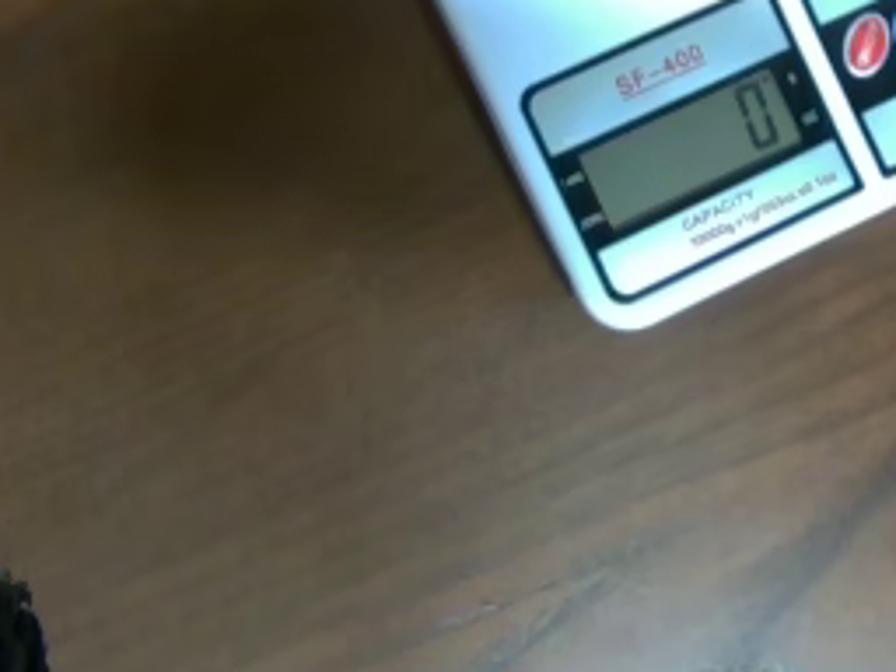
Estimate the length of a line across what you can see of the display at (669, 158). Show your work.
True size: about 5.0 cm
Edge pixels: (597, 191), (786, 106)
Size in pixels = sqrt((786 - 597)^2 + (191 - 106)^2) = 207 px
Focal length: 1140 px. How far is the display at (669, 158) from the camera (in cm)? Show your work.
Depth = focal length * true size / size in pixels = 1140 * 5.0 / 207 = 27.5 cm
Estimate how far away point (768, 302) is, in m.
0.285
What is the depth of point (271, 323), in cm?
27.4
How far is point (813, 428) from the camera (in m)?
0.280
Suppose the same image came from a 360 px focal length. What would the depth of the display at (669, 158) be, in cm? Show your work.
Depth = focal length * true size / size in pixels = 360 * 5.0 / 207 = 8.7 cm
